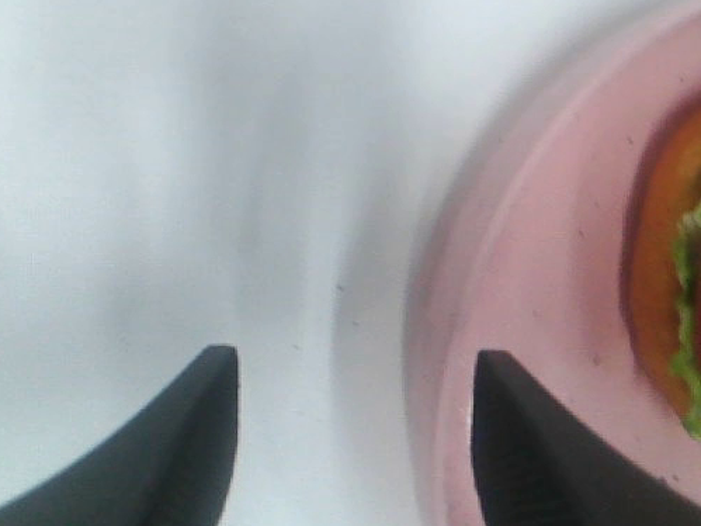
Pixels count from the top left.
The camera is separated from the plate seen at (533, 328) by 184 mm.
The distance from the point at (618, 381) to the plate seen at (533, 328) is 34 mm.
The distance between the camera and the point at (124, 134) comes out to 144 mm.
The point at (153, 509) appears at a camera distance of 72 mm.
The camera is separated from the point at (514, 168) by 175 mm.
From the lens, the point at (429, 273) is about 176 mm away.
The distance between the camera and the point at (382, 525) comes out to 182 mm.
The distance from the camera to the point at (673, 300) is 179 mm.
